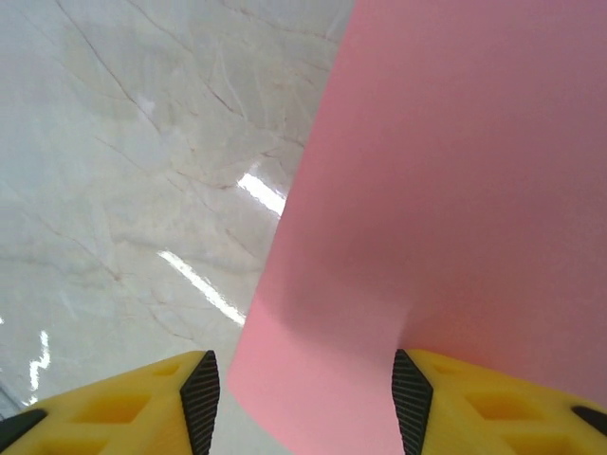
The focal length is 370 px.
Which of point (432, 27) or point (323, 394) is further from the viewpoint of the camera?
point (323, 394)

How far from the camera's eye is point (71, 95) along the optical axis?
0.418 ft

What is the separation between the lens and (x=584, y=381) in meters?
0.086

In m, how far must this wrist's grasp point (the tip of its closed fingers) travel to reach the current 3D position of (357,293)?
0.025

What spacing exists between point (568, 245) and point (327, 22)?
72mm

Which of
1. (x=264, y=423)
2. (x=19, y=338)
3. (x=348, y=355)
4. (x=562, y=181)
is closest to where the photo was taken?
(x=562, y=181)

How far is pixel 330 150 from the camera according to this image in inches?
3.72

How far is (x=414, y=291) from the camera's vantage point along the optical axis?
96 millimetres

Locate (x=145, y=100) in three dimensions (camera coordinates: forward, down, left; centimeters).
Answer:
(11.4, -4.0, 4.7)

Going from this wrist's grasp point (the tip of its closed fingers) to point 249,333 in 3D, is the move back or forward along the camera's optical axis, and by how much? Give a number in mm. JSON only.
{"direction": "forward", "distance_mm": 34}

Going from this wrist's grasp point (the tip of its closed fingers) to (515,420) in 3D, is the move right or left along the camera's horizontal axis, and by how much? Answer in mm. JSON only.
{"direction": "right", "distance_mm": 35}

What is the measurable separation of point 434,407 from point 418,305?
0.034 meters

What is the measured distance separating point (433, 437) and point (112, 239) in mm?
127

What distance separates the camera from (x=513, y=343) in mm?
90

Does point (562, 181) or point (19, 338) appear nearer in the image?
point (562, 181)

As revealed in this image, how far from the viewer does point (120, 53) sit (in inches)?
4.44

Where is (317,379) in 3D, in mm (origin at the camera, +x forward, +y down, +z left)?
(120, 49, -6)

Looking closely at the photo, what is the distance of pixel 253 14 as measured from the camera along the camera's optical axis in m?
0.092

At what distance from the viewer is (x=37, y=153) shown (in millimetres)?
146

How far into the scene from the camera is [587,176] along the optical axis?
74mm

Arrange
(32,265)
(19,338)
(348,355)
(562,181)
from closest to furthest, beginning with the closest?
(562,181) → (348,355) → (32,265) → (19,338)

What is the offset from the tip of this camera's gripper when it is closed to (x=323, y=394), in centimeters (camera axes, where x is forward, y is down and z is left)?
(2.8, 1.9, -0.7)

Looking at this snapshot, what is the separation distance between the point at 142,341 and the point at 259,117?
0.361ft

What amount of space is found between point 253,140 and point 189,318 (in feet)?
0.241

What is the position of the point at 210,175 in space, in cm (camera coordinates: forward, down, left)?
(11.3, -1.6, 2.7)

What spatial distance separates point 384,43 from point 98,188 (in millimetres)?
111

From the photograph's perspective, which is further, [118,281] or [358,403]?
[118,281]
